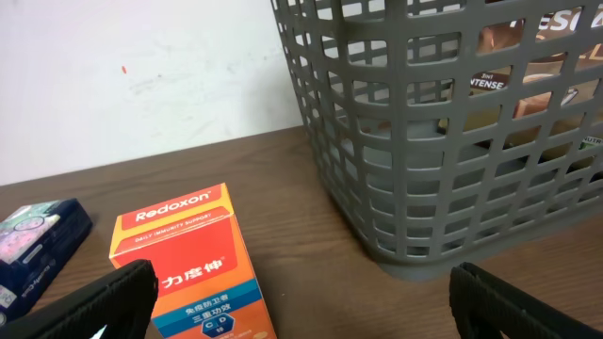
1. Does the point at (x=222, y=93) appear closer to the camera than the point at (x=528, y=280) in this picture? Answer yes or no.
No
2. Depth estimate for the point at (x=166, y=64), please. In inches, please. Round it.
21 inches
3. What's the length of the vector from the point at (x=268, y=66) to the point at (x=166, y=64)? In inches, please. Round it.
7 inches
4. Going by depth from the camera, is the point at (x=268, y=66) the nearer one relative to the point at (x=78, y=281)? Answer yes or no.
No
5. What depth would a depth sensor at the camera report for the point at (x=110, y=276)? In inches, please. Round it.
3 inches
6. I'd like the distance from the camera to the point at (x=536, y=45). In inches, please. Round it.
6 inches
